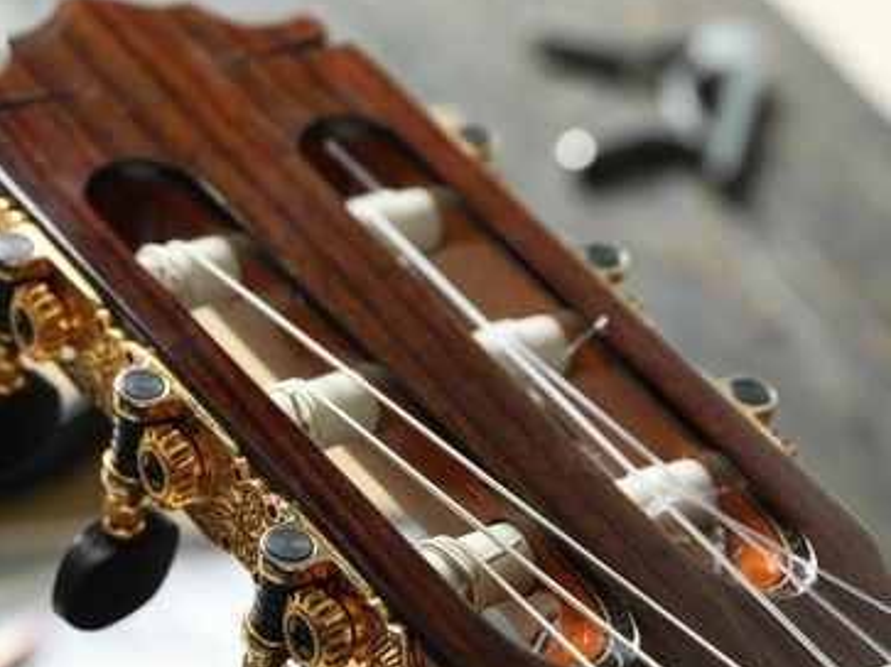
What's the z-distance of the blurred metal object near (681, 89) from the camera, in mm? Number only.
848
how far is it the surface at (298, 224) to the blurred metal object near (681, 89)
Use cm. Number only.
39.1
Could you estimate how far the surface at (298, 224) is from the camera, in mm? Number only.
489
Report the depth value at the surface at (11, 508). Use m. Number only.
0.680
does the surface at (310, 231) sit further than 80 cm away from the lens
Nope
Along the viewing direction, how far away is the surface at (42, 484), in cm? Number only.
68.3
